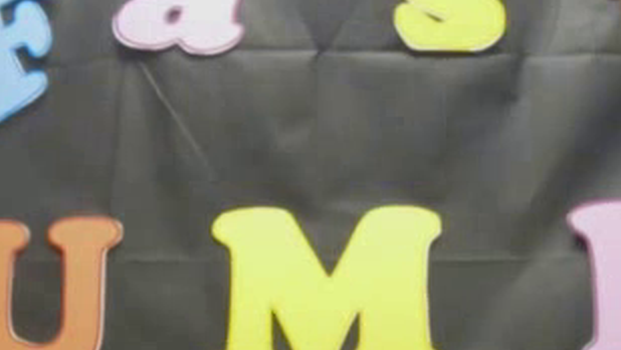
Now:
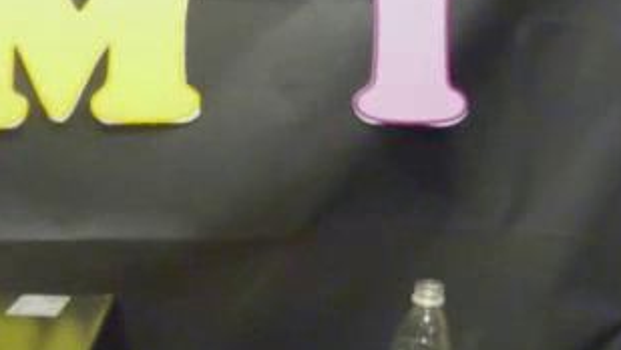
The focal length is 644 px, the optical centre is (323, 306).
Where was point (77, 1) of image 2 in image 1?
[326, 266]
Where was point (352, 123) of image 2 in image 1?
out of view
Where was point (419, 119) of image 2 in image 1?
out of view
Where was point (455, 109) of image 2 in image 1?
out of view
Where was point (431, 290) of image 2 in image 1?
out of view
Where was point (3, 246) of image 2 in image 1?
out of view
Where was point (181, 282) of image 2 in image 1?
out of view
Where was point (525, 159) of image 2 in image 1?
out of view
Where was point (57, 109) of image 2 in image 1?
out of view
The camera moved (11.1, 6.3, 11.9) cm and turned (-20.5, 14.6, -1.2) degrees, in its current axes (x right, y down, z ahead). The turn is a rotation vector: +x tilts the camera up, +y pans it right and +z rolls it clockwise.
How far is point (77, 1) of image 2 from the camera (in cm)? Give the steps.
In image 1: (326, 266)
Lens distortion: too large to triangulate
Estimated depth ≈ 74.6 cm
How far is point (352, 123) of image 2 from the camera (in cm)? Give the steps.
In image 1: out of view, so can't triangulate
Estimated depth ≈ 85.5 cm
